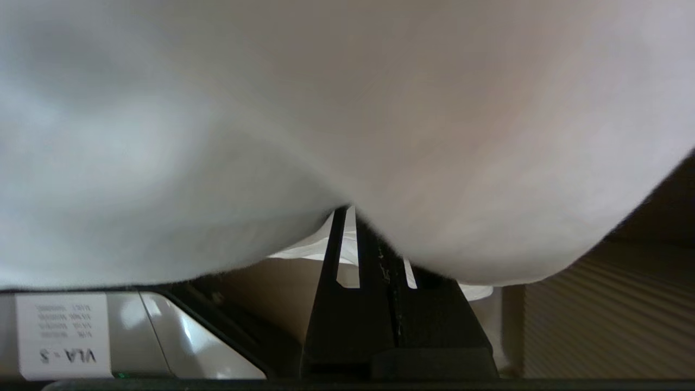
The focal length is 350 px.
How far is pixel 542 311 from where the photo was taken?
1.572 ft

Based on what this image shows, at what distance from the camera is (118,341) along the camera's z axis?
39.4 centimetres

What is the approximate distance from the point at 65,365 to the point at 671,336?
2.001 feet

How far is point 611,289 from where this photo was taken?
0.37 m

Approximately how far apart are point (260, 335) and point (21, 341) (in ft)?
0.86

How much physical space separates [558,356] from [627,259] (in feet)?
0.52

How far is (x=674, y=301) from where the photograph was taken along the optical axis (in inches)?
12.19

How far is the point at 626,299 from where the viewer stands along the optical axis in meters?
0.35

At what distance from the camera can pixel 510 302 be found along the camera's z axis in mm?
578

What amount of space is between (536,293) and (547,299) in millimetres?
25

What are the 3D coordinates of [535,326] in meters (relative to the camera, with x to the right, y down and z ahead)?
(0.264, 0.182, 0.495)

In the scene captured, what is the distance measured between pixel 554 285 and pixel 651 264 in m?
0.12

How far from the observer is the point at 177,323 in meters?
0.40

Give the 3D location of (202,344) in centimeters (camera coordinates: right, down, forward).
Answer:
(-16.6, 16.7, 39.8)

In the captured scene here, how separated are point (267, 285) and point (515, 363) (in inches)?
17.28

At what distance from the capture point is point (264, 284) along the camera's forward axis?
62.6 centimetres

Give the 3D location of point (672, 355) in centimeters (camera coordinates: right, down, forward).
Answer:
(27.7, 13.5, 29.9)

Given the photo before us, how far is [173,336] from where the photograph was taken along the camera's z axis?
0.40 meters
